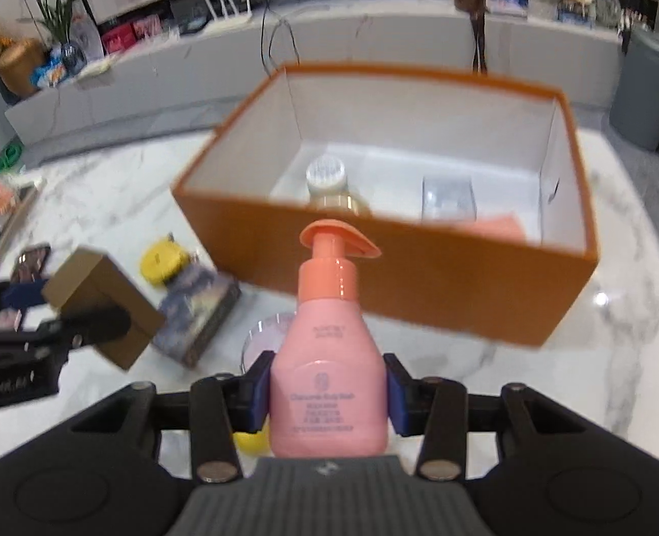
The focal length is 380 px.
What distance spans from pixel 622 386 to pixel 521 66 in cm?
126.3

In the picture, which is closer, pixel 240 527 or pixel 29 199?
pixel 240 527

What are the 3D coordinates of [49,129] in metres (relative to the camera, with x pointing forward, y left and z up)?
(1.656, 1.619, 0.808)

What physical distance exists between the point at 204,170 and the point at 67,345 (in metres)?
0.193

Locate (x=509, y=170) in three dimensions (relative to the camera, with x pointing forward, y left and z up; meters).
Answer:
(0.383, -0.201, 0.110)

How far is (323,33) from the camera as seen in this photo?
1155mm

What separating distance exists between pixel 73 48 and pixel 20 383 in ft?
6.692

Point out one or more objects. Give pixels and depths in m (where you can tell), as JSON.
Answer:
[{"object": "tape measure", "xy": [162, 262], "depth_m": 0.357}, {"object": "clear case", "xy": [447, 198]}, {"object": "orange storage box", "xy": [437, 285], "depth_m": 0.246}, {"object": "pink pump bottle", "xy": [328, 377], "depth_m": 0.114}, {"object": "jar", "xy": [329, 182], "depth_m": 0.362}, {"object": "cardboard box", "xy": [113, 289], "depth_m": 0.182}]

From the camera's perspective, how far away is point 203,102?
146.1 cm

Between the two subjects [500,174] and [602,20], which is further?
[602,20]

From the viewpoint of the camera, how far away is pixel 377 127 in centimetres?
40.4

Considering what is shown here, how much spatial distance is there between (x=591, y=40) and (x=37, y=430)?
1.678m

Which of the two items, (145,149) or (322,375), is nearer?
(322,375)

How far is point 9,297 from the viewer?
170 millimetres

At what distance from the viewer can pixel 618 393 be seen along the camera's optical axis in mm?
230

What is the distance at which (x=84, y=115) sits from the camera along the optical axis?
5.139 ft

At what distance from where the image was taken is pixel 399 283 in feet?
0.855

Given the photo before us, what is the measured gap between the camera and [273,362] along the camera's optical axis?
126mm
